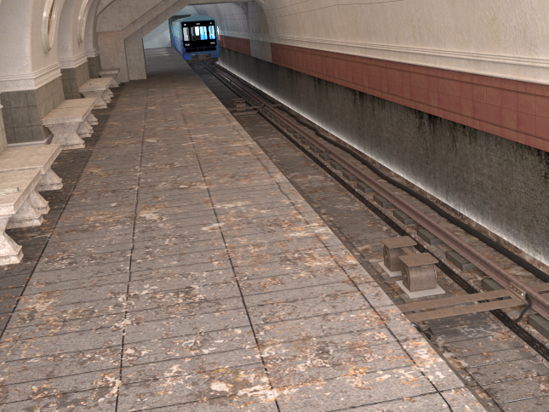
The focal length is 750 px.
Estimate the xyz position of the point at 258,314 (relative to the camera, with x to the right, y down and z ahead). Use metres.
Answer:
(-0.10, 0.68, 4.76)

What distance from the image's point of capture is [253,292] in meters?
5.15

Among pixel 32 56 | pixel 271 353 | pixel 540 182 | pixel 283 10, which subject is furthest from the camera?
pixel 283 10

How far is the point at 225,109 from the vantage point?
1578cm

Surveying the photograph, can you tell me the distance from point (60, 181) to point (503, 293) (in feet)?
17.1

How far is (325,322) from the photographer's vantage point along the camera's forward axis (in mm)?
4538

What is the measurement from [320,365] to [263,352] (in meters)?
0.38

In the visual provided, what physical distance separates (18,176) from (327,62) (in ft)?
35.6

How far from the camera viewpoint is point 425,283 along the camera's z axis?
7939mm

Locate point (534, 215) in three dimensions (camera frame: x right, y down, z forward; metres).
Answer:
(2.85, 0.11, 8.10)

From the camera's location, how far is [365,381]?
148 inches

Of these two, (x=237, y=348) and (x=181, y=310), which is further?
(x=181, y=310)

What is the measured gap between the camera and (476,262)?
8023mm

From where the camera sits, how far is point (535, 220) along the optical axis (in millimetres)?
8093

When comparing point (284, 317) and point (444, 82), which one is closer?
point (284, 317)

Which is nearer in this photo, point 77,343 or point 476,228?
point 77,343

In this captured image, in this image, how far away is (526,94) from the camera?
25.5 feet

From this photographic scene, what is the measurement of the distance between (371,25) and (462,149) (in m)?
4.01

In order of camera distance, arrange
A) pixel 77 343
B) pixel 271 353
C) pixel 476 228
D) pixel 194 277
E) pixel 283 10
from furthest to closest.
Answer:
1. pixel 283 10
2. pixel 476 228
3. pixel 194 277
4. pixel 77 343
5. pixel 271 353

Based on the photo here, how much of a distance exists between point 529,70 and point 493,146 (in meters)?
1.54

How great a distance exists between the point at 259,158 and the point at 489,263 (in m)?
3.57

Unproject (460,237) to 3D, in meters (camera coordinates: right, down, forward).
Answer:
(2.32, 0.39, 9.30)

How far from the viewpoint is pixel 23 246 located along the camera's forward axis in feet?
22.2
